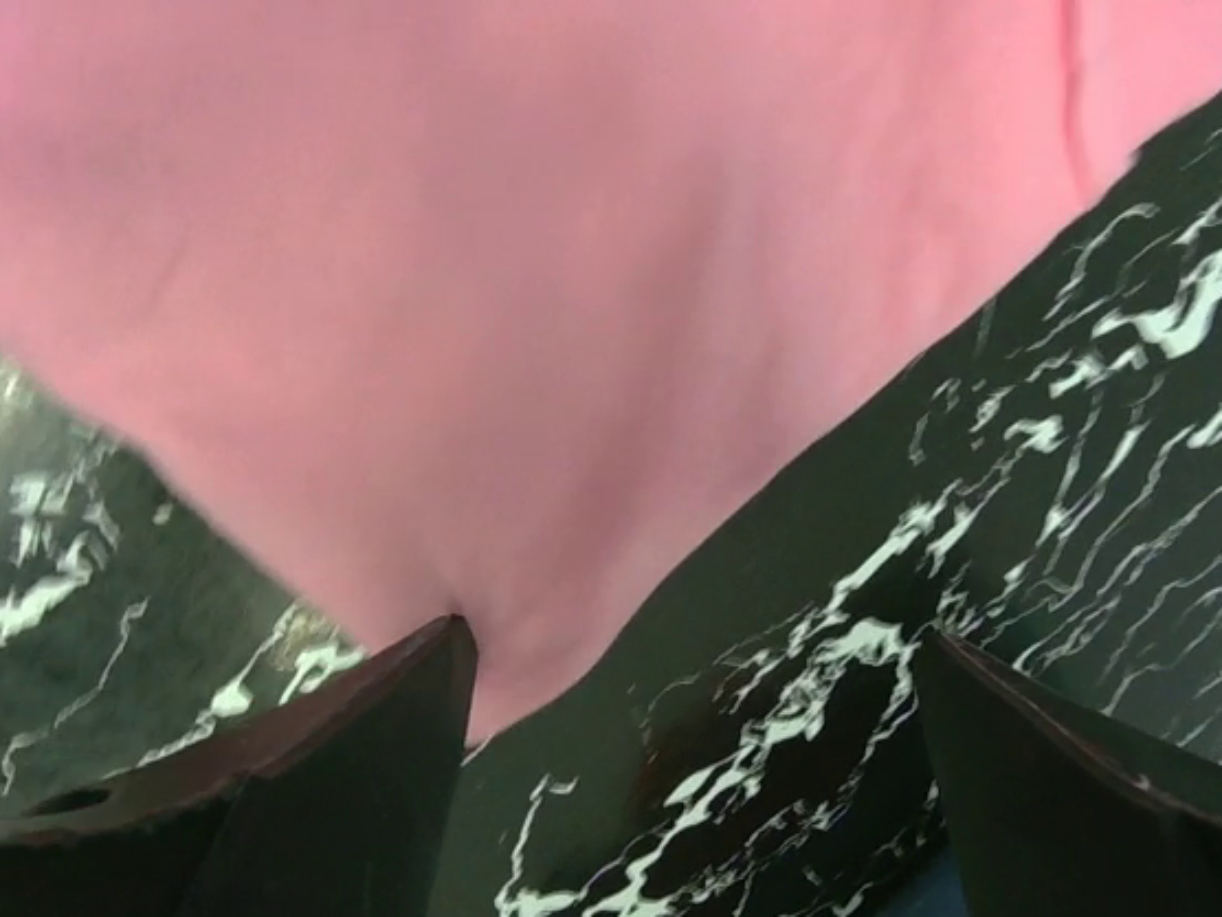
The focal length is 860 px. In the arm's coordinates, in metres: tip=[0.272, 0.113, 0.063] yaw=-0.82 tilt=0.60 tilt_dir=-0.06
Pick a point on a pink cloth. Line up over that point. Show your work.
Pink cloth: at (464, 295)
Going straight down, the gripper lands at: (637, 592)
Gap right in the picture ≈ -0.025 m
Gap up in the picture ≈ 0.057 m
Picture right, in the arm's axes = (cos(yaw), sin(yaw)) = (cos(-0.82), sin(-0.82)) = (0.682, -0.731)
Picture up, in the arm's axes = (-sin(yaw), cos(yaw)) = (0.731, 0.682)
Move = gap right × picture right + gap up × picture up = -0.025 × (0.682, -0.731) + 0.057 × (0.731, 0.682) = (0.025, 0.057) m
New position = tip + move = (0.272, 0.113) + (0.025, 0.057) = (0.297, 0.170) m
Length of the move = √(0.025² + 0.057²) = 0.062 m
Lined up to begin with (within 0.02 m)? 0.062 ≥ 0.02, so no
